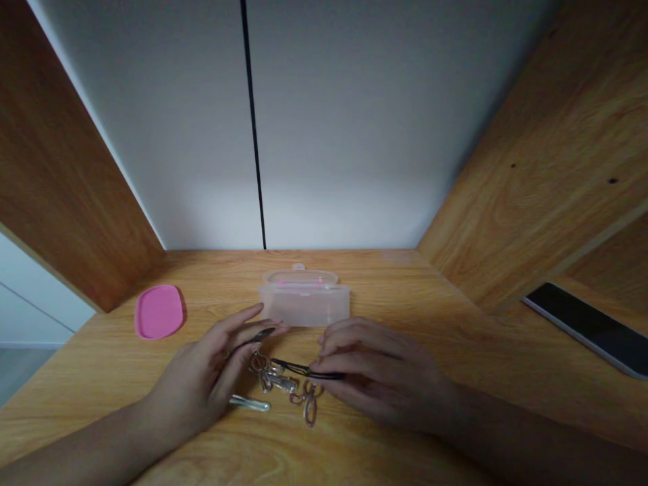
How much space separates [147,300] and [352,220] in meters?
0.422

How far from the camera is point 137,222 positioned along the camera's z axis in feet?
1.050

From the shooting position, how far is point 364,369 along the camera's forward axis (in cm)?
17.7

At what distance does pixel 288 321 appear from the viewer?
0.990 ft

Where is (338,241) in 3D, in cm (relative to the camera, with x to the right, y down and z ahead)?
(3.1, -0.6, 48.5)

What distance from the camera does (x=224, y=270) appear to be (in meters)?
0.382

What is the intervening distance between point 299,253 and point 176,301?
0.262 m

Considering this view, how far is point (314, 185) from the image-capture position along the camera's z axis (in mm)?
407

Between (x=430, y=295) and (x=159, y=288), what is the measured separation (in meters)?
0.451

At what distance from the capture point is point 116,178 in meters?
0.270

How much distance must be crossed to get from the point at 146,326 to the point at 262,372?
7.23 inches

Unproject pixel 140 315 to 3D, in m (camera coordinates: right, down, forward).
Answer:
(-0.268, 0.145, 0.262)

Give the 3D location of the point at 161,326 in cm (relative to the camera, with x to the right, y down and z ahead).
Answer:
(-22.5, 15.8, 25.5)

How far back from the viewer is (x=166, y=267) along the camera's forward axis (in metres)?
0.369

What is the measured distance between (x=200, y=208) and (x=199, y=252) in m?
0.133

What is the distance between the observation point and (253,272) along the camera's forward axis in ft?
1.270

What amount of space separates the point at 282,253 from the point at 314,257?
2.72 inches

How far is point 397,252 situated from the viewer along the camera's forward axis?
501 millimetres
